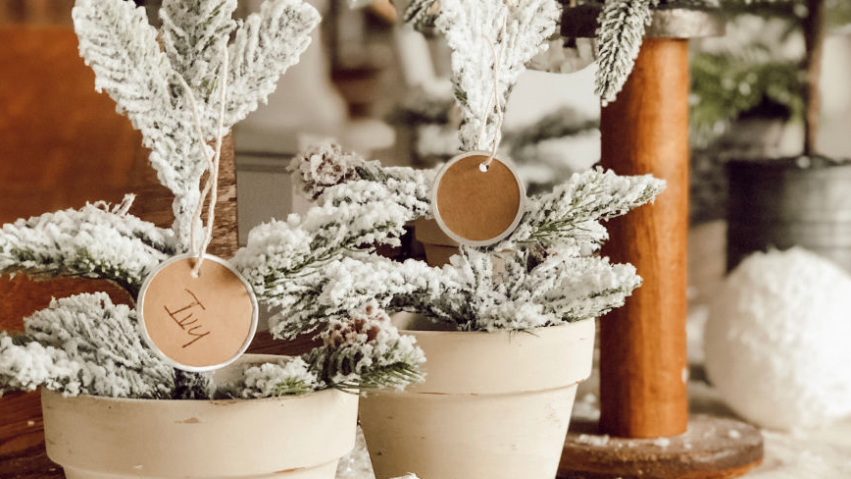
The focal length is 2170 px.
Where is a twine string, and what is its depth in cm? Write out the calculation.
Location: (211, 168)
Edges: (195, 278), (226, 46)
Apparent size = √((226 − 195)² + (278 − 46)²) = 234 px
Real size ≈ 7.9 cm
Distance = focal length × real size / apparent size = 2170 × 7.9 / 234 = 73.3 cm
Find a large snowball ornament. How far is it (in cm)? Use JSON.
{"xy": [793, 340], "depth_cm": 111.7}
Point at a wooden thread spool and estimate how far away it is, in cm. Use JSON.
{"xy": [659, 297], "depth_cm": 104.3}
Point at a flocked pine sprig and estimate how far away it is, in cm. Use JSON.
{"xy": [189, 55], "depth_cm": 75.3}
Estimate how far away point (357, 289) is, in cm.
76.3
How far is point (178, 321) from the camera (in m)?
0.714
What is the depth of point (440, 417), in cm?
86.0
